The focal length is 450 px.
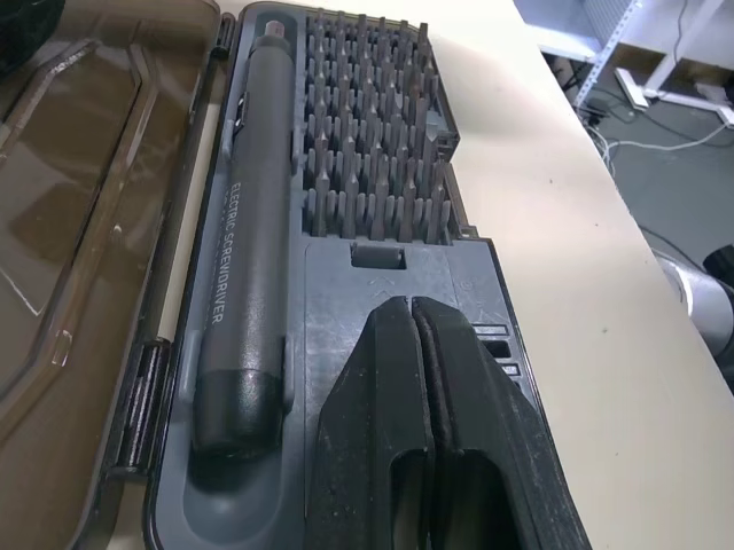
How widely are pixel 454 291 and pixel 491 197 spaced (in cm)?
6.6

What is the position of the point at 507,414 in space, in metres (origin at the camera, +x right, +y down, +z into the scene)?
(0.019, 0.019, 0.062)

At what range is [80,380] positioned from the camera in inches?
3.81

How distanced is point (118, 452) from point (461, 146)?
156 mm

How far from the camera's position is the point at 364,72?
163 millimetres

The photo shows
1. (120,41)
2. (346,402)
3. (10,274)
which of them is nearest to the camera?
(346,402)

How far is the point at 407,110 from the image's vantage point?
157 millimetres

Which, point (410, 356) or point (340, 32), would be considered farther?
point (340, 32)

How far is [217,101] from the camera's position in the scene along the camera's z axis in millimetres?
161

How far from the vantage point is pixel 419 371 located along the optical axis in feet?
0.228

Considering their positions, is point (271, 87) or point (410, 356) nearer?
point (410, 356)

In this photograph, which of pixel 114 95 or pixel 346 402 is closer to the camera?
pixel 346 402

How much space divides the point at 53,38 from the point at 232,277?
0.448ft

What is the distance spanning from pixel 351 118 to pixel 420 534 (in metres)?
0.118

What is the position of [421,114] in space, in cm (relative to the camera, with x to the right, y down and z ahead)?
(1.8, -5.5, 15.2)

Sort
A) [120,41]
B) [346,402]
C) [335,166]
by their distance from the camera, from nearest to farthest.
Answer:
[346,402] < [335,166] < [120,41]

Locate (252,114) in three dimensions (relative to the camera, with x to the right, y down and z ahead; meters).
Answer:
(-0.034, -0.049, 0.134)

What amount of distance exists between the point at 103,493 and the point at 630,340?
143 mm

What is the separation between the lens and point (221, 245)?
0.348 ft

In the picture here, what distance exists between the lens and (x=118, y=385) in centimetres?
9.4

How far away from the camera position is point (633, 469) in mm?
113

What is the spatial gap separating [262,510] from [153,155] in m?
0.112

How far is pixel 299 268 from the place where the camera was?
0.362 ft
